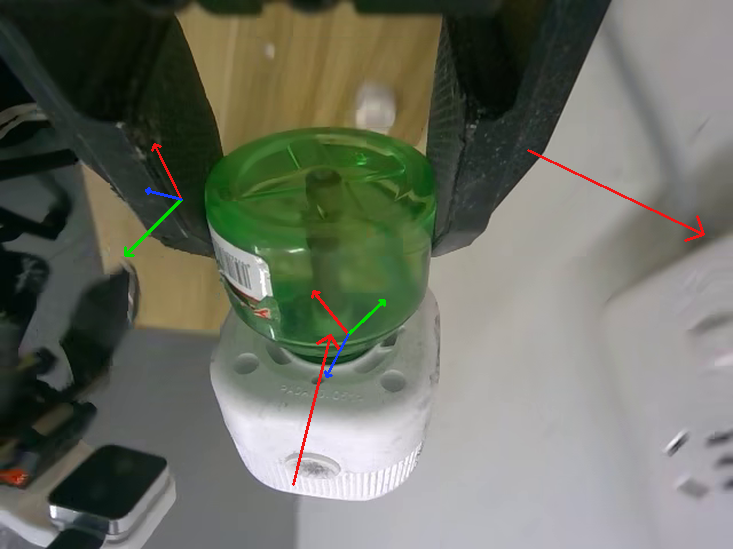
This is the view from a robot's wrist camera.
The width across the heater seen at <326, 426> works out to 5.0 centimeters.
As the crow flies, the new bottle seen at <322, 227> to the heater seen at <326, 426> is 4.1 centimeters.
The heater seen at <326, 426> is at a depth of 8.9 centimeters.
